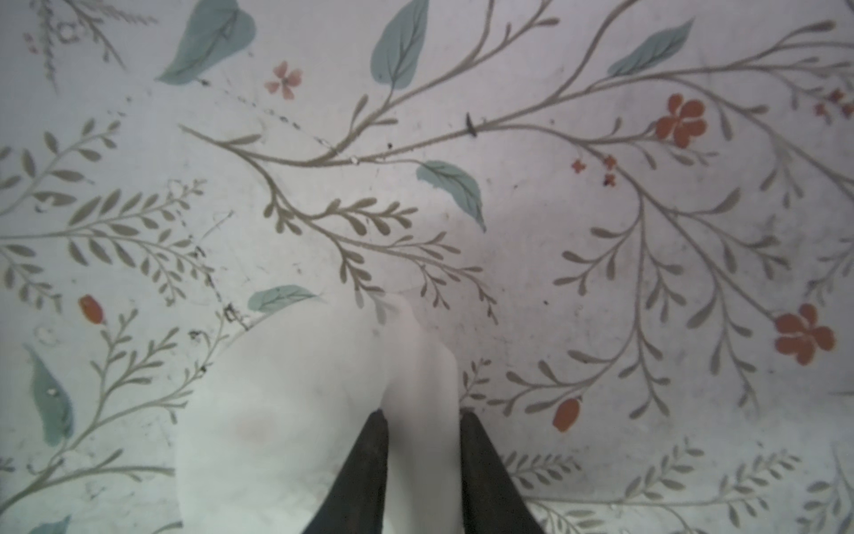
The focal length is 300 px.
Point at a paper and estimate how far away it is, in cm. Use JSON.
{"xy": [286, 416], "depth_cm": 9.8}
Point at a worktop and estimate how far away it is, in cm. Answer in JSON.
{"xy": [601, 231], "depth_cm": 9.6}
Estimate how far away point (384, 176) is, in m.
0.096
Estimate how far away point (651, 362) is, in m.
0.098
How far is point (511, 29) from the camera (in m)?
0.094
